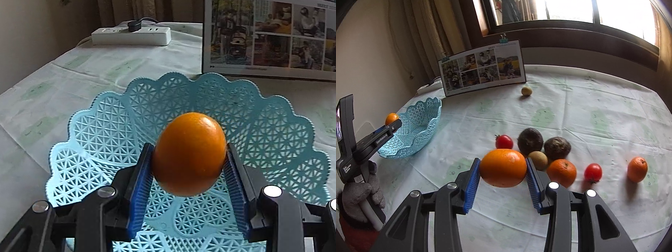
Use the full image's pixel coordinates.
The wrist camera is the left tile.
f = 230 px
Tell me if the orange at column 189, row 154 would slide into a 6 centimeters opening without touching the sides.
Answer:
yes
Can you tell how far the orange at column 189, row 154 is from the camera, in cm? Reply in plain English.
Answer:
The orange at column 189, row 154 appears at a camera distance of 11 centimeters.
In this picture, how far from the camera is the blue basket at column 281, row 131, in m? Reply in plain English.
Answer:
The blue basket at column 281, row 131 is at a depth of 0.20 meters.
